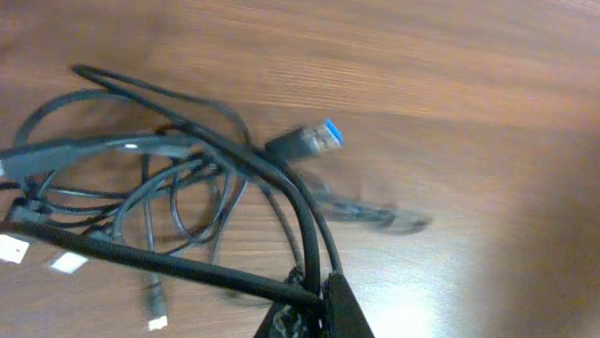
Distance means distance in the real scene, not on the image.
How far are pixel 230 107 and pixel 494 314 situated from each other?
314 millimetres

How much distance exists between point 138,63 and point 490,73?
0.998ft

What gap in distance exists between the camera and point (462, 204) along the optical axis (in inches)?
13.11

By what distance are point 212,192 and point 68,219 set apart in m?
0.085

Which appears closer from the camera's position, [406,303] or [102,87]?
[102,87]

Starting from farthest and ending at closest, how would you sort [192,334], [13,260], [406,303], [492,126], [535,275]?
[535,275] > [492,126] > [406,303] > [192,334] > [13,260]

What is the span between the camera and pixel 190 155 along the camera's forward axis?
24.9 cm

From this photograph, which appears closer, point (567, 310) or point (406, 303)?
point (406, 303)

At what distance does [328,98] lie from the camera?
0.933 ft

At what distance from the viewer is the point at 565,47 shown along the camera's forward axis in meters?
0.380

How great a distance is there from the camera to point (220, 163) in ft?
0.838

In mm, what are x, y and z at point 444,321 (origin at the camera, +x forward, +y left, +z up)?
(328, -130, -138)

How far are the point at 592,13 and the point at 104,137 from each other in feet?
1.664

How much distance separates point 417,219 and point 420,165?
0.156 ft

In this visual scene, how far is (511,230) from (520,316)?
0.299ft

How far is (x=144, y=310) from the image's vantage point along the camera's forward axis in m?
0.243

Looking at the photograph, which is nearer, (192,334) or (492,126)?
(192,334)

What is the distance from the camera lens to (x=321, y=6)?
0.922 ft

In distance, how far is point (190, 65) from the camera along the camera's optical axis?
0.249 meters

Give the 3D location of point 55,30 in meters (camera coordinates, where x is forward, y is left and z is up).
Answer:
(0.223, 0.143, 0.081)

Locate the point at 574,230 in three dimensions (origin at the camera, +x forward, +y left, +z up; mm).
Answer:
(391, -304, -68)

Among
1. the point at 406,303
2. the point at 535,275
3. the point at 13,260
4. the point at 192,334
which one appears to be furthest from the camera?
the point at 535,275

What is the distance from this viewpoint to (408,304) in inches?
12.36
